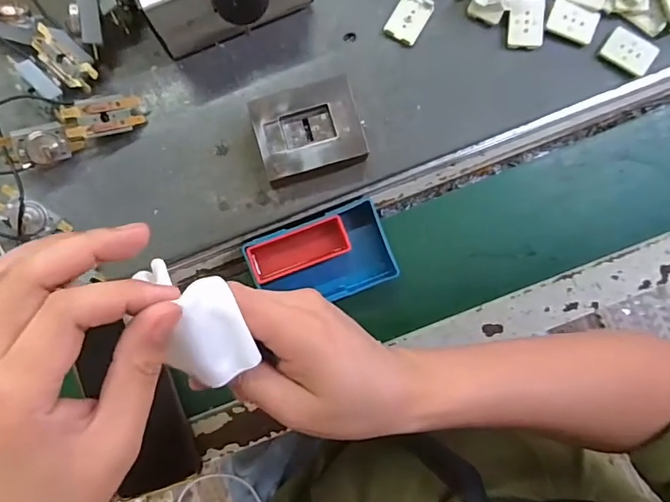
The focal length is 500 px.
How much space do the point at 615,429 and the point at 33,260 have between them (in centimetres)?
32.0

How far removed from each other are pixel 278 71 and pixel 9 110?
0.226m

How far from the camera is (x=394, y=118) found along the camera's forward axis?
0.412 meters

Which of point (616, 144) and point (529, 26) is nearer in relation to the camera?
point (529, 26)

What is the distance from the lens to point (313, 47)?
412 millimetres

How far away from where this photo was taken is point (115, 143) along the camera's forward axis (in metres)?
0.398

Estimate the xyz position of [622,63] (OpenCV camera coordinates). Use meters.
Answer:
(0.224, -0.148, 0.410)

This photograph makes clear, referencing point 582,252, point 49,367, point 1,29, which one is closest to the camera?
point 49,367

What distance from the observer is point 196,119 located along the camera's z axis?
40.6 cm

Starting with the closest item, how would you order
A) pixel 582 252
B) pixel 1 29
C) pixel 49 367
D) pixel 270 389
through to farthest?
pixel 49 367, pixel 270 389, pixel 1 29, pixel 582 252

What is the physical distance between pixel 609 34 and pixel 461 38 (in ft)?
0.376

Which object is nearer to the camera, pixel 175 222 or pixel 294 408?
pixel 294 408

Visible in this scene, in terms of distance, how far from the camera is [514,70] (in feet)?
1.359

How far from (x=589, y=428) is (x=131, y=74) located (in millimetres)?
420

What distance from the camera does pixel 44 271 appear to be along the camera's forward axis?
0.182 m

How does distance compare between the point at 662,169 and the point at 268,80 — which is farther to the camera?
the point at 662,169

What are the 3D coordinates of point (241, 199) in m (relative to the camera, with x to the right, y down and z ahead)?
(-0.077, -0.042, 0.402)

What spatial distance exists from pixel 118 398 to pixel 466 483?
28.5 cm

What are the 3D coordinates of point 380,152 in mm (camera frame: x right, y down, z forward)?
(36, -80, 408)

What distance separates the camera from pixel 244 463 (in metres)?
0.545

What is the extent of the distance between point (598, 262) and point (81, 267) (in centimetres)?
40.9

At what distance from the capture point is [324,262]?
42.8 cm

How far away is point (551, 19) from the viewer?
0.412 m
